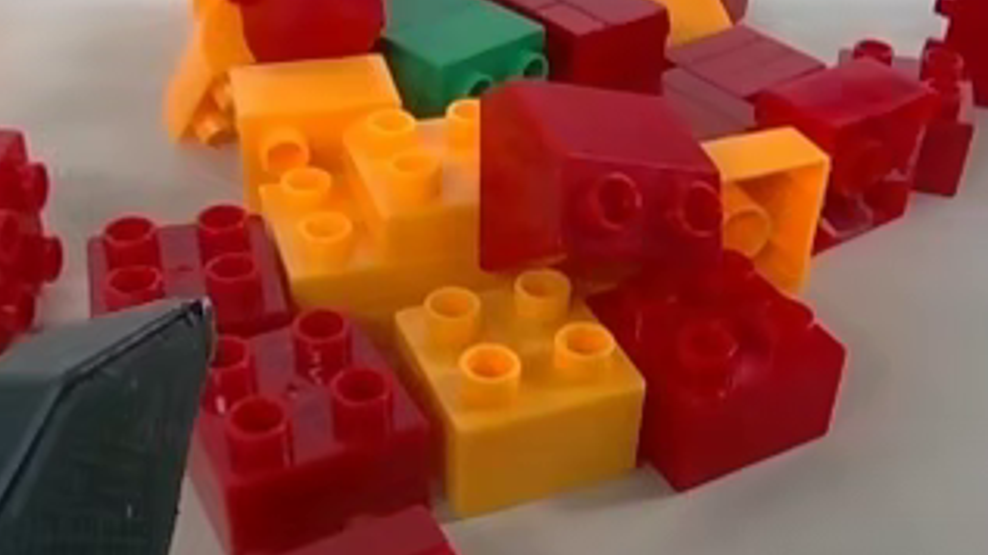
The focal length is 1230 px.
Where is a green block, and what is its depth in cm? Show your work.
Position in the image: (462, 35)
Opposite edges: (387, 60), (515, 13)
Size in pixels = sqrt((515 - 387)**2 + (60 - 13)**2) = 136 px
Actual size ~ 3.0 cm
Depth = focal length * actual size / size in pixels = 1230 * 3.0 / 136 = 27.1 cm
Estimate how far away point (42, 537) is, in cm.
6.9
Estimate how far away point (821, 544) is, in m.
0.198
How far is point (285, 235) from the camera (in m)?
0.212
